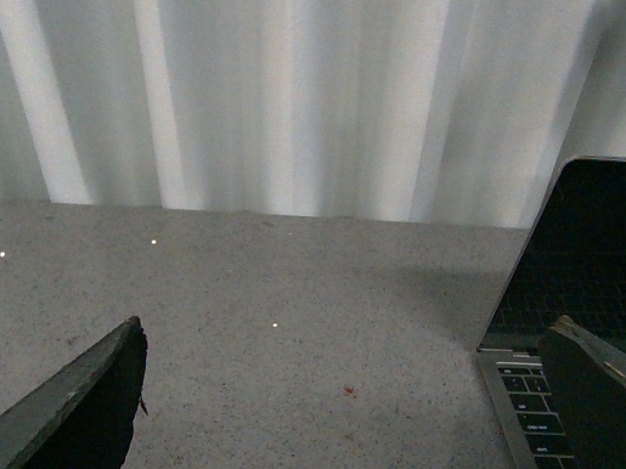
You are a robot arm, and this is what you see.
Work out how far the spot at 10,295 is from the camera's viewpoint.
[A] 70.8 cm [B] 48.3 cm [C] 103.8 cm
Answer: [B]
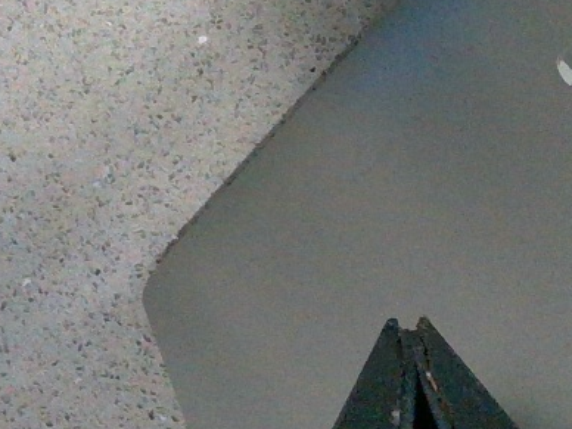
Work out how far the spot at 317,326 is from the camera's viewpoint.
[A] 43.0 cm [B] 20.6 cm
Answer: [B]
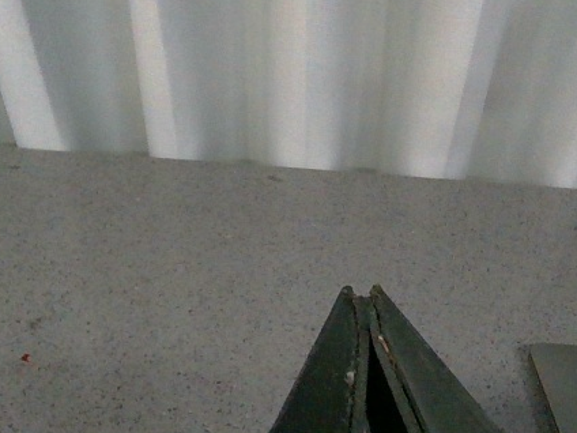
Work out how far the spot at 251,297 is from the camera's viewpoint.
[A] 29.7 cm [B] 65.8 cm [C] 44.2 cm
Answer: [C]
